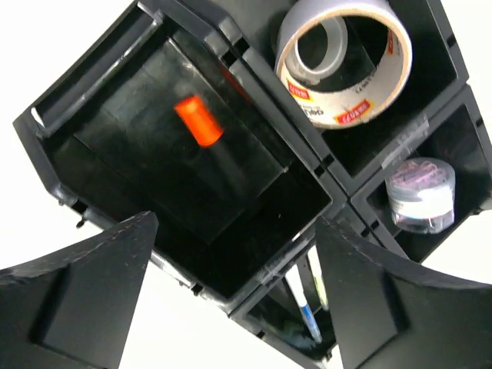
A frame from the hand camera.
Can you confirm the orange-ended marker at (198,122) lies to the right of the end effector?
no
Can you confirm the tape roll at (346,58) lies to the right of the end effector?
yes
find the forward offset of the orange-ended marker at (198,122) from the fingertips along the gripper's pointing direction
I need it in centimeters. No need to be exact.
10 centimeters
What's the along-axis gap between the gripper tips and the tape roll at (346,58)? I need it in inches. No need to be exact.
6 inches
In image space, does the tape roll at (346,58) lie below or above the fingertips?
above
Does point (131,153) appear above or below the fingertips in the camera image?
above
